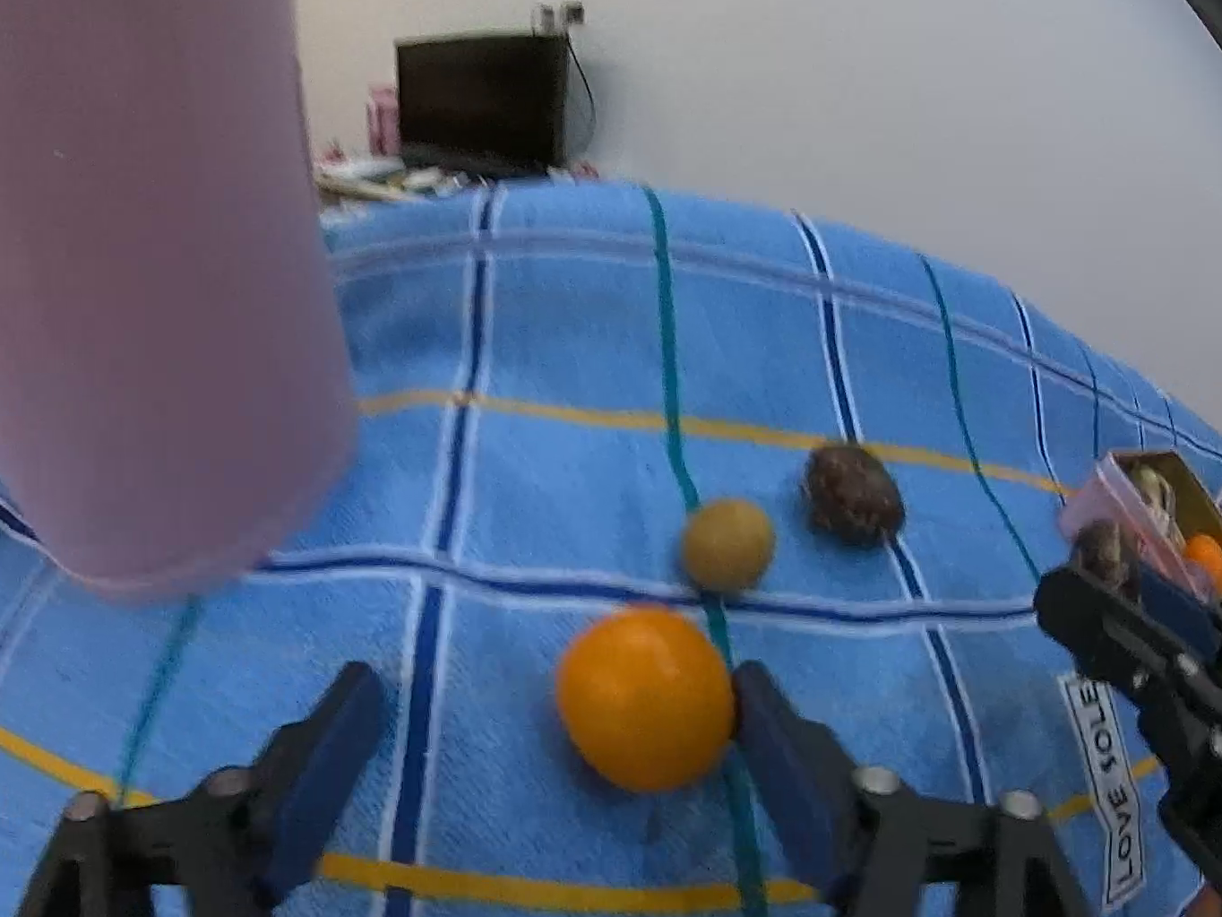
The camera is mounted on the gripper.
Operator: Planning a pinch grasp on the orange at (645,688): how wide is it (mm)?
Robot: ~35 millimetres
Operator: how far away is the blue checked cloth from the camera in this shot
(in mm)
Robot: ~167 millimetres
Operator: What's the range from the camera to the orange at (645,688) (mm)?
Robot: ~101 millimetres
